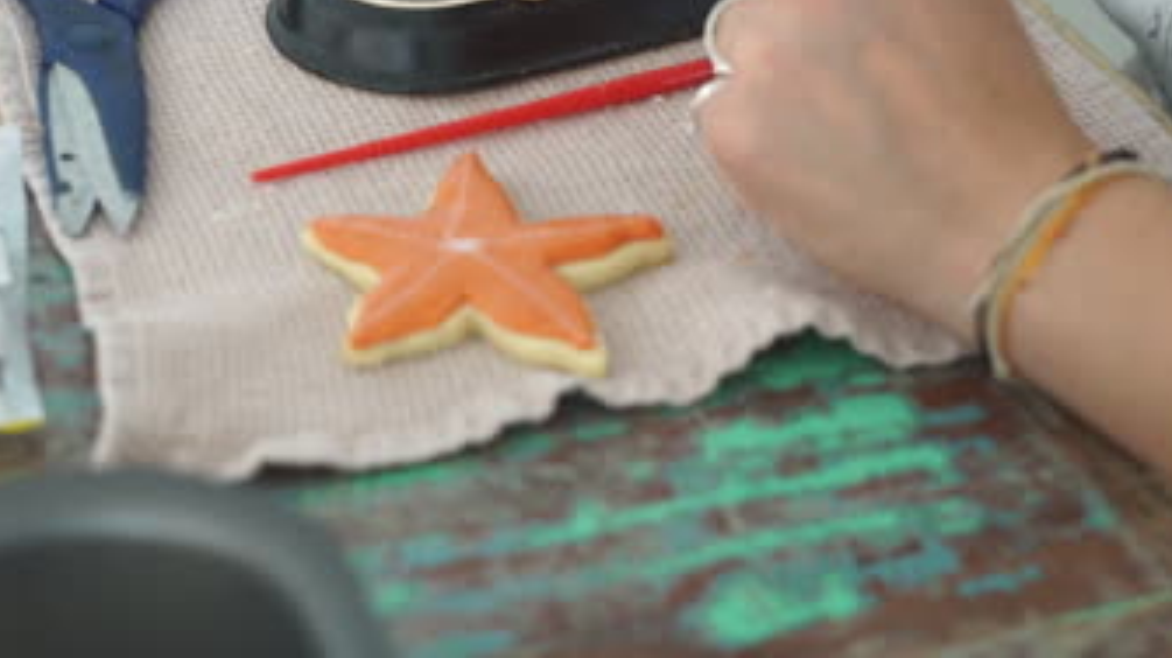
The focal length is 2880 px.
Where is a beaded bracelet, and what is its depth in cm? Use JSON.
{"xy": [1040, 246], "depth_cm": 67.8}
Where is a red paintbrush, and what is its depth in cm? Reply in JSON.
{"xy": [505, 117], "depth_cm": 76.3}
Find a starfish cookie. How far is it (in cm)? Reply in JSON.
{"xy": [481, 274], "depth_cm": 69.5}
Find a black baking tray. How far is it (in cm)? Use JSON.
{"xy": [481, 8], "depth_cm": 77.6}
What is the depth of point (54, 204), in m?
0.733
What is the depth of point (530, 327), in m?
0.682
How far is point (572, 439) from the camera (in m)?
0.667
